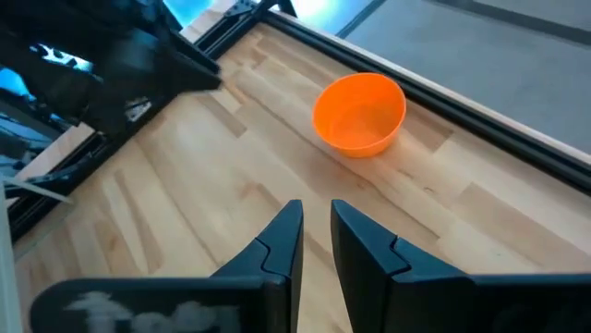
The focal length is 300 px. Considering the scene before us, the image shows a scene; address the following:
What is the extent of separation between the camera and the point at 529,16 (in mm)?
1390

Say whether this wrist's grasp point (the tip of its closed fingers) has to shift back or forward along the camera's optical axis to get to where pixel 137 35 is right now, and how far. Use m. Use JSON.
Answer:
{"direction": "forward", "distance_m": 0.110}

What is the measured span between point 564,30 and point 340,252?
5.870 ft

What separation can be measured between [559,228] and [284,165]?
31.8cm

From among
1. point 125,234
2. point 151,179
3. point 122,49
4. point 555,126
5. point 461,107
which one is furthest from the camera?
point 555,126

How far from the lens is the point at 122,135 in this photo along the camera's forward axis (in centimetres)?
58.7

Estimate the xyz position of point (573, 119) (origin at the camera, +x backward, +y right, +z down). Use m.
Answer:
(-1.112, 1.046, -0.170)

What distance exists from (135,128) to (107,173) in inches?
3.97

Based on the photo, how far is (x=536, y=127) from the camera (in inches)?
44.72

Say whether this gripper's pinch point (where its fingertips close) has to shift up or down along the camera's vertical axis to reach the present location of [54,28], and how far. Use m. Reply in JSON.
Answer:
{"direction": "up", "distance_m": 0.112}

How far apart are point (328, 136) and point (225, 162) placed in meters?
0.17

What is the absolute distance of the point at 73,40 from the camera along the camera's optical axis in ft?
0.69

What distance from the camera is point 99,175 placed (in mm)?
577

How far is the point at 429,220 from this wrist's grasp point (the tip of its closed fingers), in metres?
0.27

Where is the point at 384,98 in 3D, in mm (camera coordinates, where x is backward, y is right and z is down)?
(-408, 123, -91)

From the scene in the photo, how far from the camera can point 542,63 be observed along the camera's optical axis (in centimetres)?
126.1

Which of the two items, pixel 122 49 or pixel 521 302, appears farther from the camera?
pixel 122 49

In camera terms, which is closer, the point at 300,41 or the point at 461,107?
the point at 461,107

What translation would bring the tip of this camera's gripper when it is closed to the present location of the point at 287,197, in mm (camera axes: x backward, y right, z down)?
(-305, -19, 25)

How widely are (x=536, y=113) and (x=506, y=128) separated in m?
1.10

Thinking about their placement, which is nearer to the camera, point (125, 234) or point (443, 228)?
point (443, 228)

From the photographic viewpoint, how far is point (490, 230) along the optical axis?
0.31m

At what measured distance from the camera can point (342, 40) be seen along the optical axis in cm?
51.0

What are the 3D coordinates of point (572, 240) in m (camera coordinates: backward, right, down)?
(-0.285, 0.267, 0.072)

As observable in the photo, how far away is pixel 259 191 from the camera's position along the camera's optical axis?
17.11 inches

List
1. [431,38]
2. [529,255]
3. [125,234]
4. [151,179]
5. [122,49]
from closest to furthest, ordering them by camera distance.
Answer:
[122,49] < [529,255] < [125,234] < [151,179] < [431,38]

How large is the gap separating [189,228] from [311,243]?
191 millimetres
